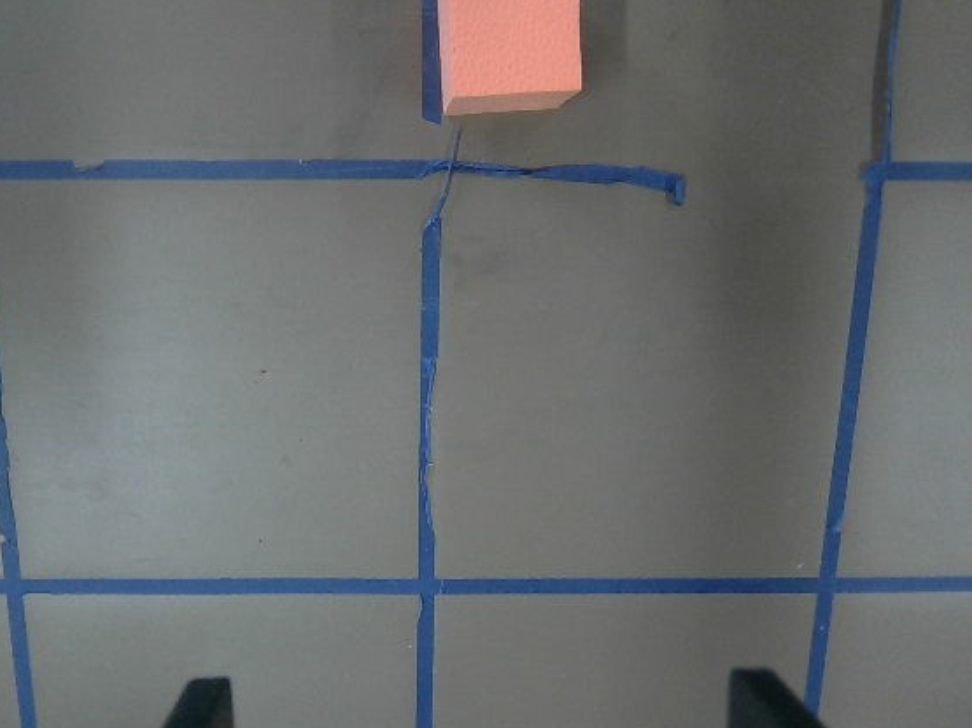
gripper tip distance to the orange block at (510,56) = 29 cm
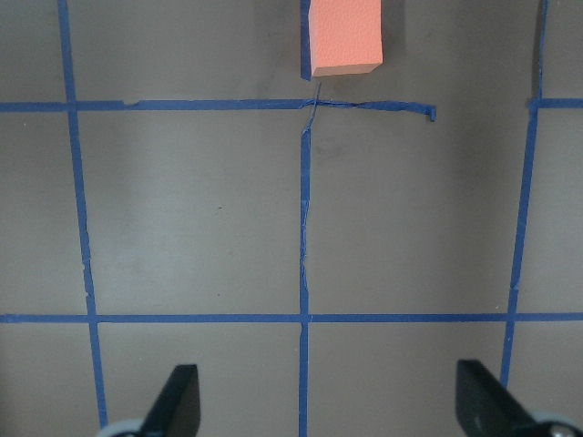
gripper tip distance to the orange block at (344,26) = 31 cm
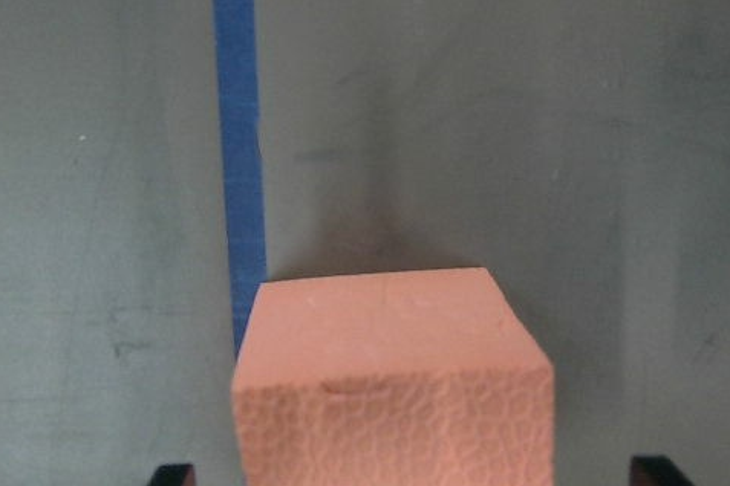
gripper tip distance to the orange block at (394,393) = 4 cm
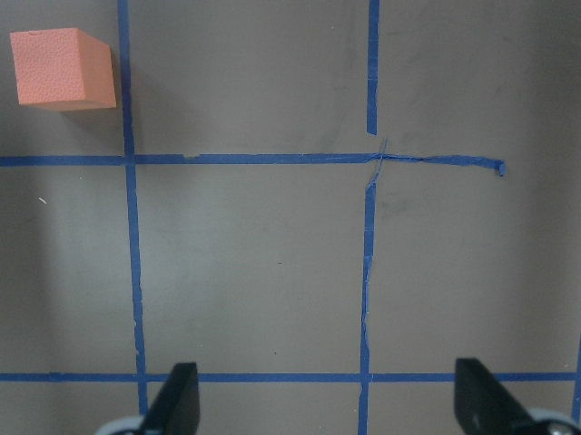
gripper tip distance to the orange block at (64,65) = 34 cm
